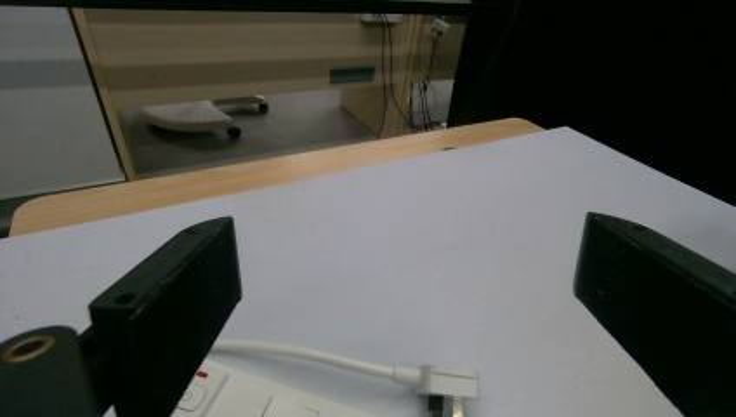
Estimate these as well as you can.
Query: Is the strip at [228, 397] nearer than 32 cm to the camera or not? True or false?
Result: True
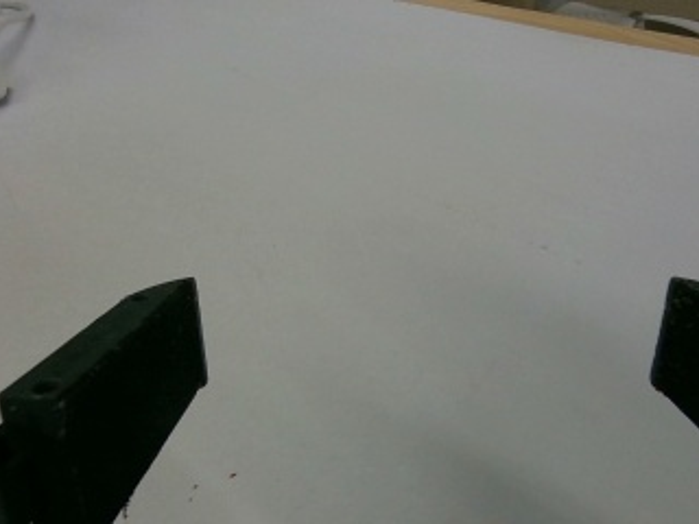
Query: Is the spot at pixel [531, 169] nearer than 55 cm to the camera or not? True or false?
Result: True
